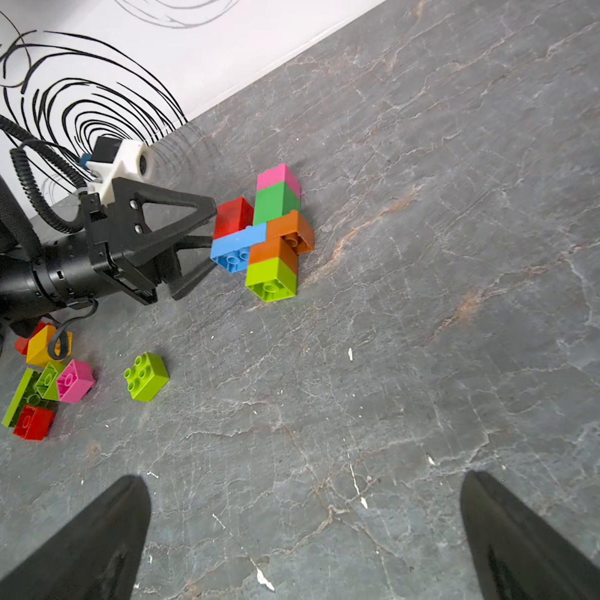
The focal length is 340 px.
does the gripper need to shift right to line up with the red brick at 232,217 No
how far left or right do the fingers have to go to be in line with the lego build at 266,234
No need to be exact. Left by 36 millimeters
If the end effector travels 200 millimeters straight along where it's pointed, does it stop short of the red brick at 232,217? Yes
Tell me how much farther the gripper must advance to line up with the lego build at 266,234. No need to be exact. Approx. 225 millimeters
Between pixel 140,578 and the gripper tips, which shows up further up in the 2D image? The gripper tips
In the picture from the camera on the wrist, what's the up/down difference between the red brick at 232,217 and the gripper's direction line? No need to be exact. Up by 8 millimeters
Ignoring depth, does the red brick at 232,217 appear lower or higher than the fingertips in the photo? Higher
